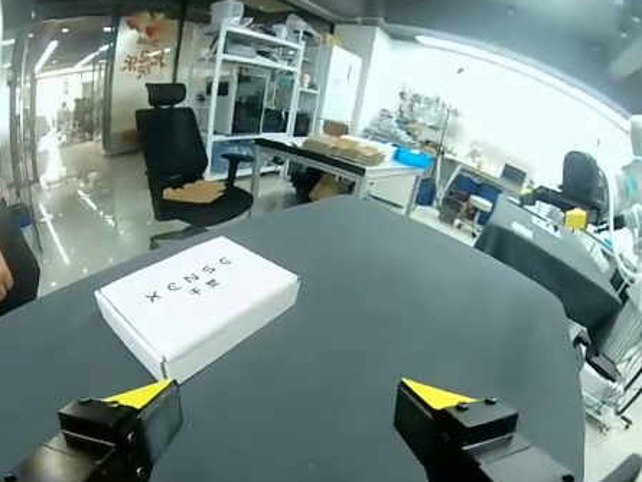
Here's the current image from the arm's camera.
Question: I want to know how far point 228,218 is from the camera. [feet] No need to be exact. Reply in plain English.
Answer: Roughly 5 feet.

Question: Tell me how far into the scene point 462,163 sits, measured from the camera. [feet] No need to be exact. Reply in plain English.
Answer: Somewhere near 13 feet.

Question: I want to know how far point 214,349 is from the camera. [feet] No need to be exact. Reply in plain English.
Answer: Its depth is about 1 foot.

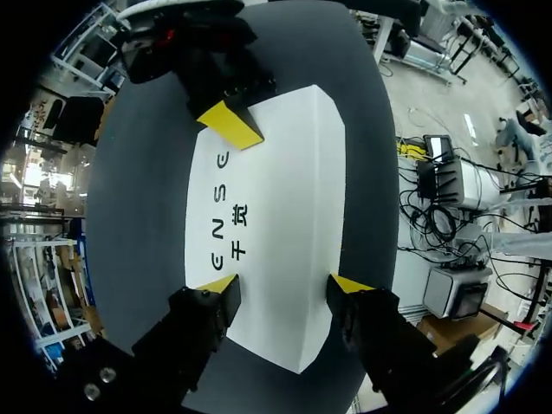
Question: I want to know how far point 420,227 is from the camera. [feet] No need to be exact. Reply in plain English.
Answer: Its depth is about 2 feet.

